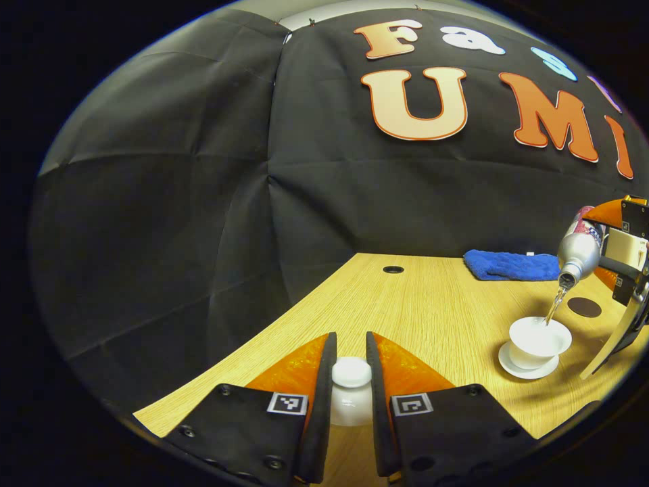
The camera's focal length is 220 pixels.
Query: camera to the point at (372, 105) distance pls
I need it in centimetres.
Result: 53 centimetres.
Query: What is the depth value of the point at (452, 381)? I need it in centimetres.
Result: 15 centimetres.
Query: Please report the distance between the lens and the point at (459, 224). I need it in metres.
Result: 0.52 metres.
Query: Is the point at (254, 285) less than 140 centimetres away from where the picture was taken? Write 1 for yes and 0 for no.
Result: 1
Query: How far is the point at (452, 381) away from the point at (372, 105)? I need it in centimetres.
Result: 76 centimetres.
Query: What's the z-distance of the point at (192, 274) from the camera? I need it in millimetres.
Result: 426 millimetres.
